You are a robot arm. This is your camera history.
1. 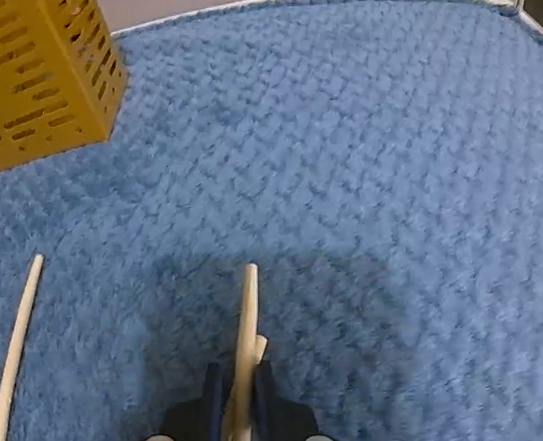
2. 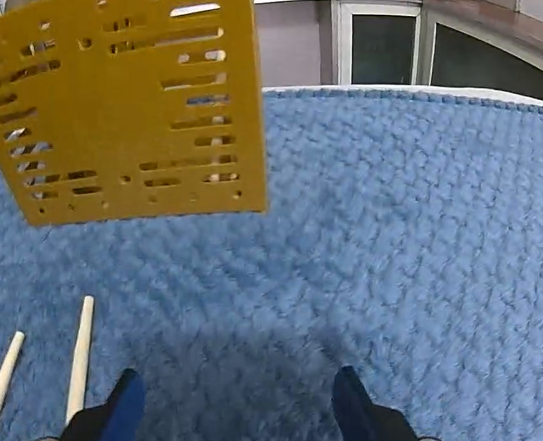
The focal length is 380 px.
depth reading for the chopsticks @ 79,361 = 13 centimeters.
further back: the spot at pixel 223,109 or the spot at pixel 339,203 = The spot at pixel 339,203.
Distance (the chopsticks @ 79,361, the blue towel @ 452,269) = 17 centimeters.
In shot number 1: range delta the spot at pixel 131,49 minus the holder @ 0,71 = 12 centimeters.
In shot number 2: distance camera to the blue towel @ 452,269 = 17 centimeters.
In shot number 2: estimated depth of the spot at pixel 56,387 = 13 centimeters.
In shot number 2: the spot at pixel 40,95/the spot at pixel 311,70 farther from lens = The spot at pixel 311,70.
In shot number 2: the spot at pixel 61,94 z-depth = 15 centimeters.
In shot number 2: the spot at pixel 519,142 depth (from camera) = 27 centimeters.
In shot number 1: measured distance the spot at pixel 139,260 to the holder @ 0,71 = 14 centimeters.
